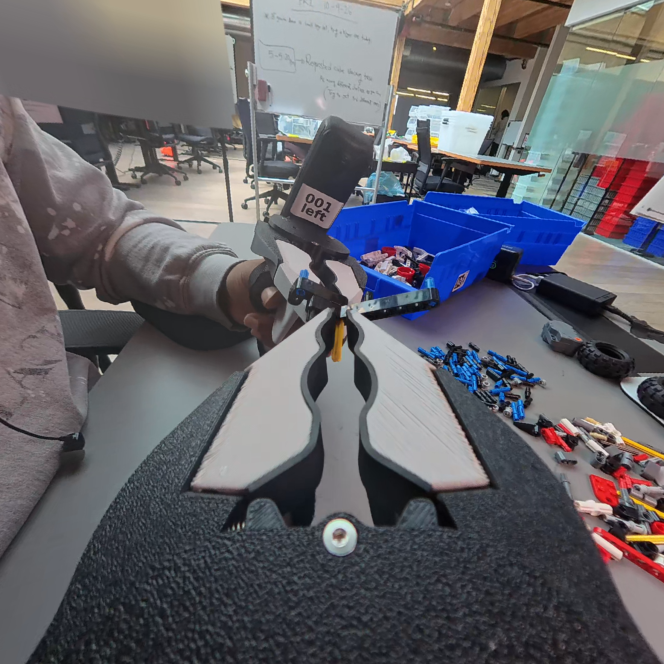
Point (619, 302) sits 225.6 cm from the camera.
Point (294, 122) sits 266.1 cm from the camera.
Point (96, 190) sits 33.0 cm from the camera.
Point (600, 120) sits 410.2 cm from the camera.
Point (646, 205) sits 32.3 cm from the camera.
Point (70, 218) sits 31.0 cm from the camera.
